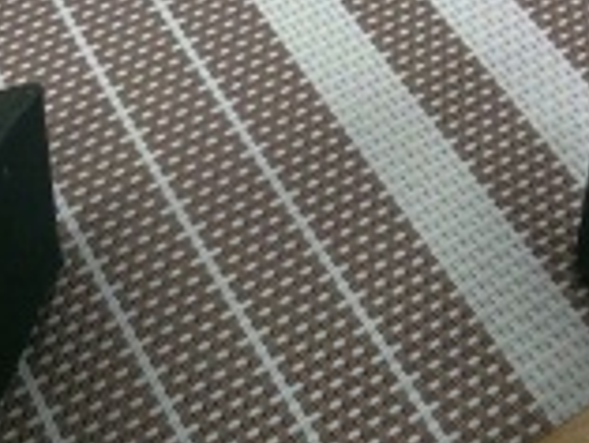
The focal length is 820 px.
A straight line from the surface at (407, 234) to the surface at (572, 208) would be 2 centimetres long.
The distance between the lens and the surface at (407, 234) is 11 centimetres.
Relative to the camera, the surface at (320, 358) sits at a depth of 10 centimetres.
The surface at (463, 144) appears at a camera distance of 11 centimetres.
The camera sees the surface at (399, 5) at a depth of 12 centimetres.
